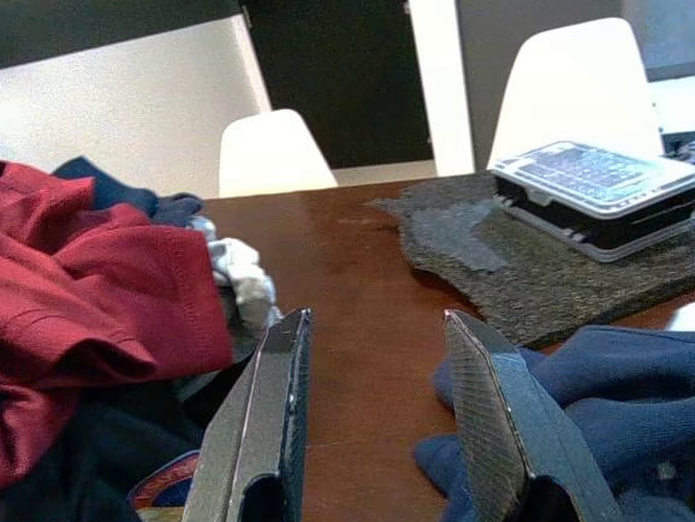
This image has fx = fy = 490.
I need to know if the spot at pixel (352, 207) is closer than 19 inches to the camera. No.
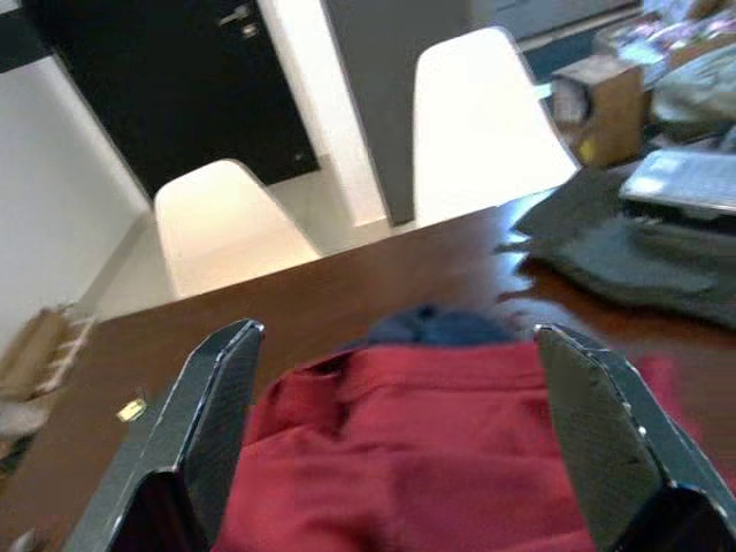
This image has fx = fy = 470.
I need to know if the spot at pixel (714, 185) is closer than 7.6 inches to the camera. No.
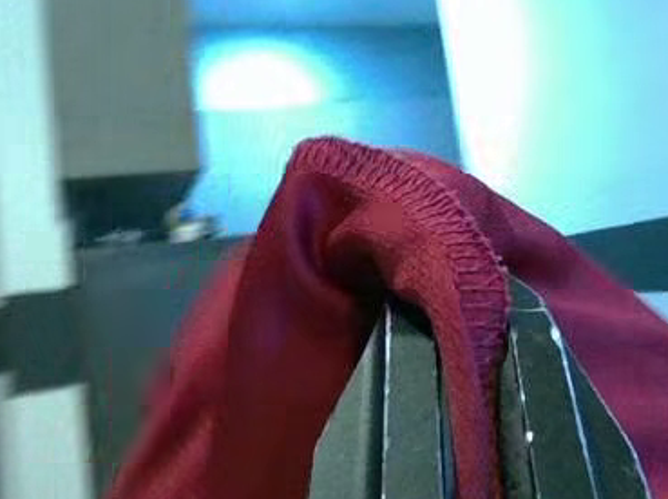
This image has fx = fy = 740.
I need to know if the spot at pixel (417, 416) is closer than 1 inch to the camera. No.
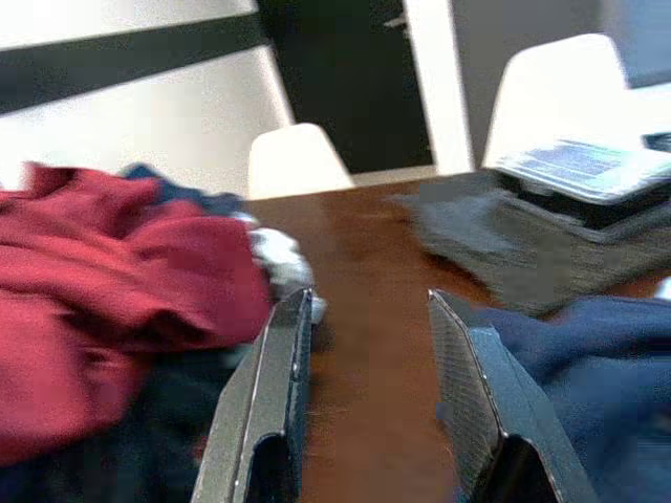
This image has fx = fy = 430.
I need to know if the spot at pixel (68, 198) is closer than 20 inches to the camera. Yes.
